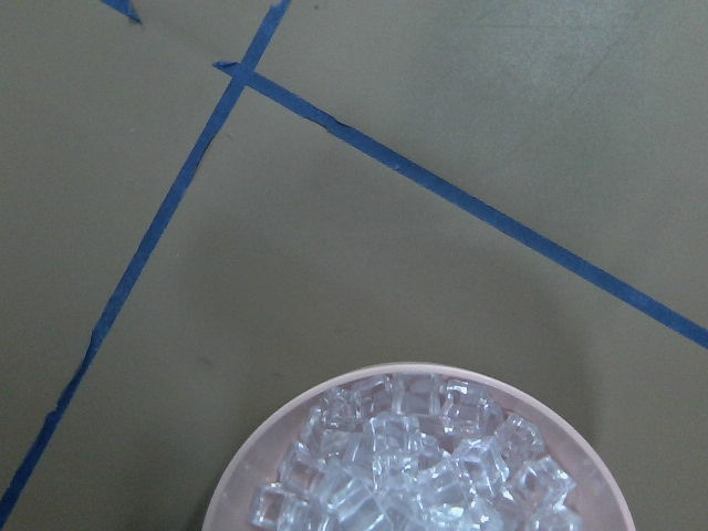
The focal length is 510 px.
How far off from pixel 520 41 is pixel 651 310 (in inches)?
7.21

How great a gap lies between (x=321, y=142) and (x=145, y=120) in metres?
0.115

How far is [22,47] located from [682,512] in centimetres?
51.6

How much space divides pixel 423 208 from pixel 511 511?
6.97 inches

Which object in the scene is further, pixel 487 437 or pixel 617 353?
pixel 617 353

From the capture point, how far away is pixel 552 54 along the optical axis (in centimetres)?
31.0

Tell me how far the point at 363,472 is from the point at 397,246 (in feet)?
0.440

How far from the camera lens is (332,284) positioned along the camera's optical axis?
326mm

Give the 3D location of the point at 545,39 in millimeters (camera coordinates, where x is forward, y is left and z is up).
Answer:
(310, -116, 136)

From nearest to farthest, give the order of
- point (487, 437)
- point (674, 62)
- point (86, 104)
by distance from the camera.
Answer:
point (487, 437) → point (674, 62) → point (86, 104)

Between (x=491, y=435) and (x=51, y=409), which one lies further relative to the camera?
(x=51, y=409)

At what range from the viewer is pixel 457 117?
316 mm

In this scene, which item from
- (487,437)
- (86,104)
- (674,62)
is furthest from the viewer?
(86,104)

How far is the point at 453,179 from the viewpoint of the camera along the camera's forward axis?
1.043 ft

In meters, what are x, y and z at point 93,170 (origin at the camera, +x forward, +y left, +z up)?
(0.332, 0.170, 0.060)

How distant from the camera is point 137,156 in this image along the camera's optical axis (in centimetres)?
33.0

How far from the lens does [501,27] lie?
12.25 inches

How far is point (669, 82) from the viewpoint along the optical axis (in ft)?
1.006

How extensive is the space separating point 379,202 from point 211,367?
6.00 inches

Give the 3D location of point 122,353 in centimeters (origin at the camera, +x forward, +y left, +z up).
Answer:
(33.7, 15.4, -5.9)

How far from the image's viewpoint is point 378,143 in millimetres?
319

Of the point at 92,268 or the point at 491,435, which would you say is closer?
the point at 491,435

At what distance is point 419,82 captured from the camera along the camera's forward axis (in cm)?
31.6
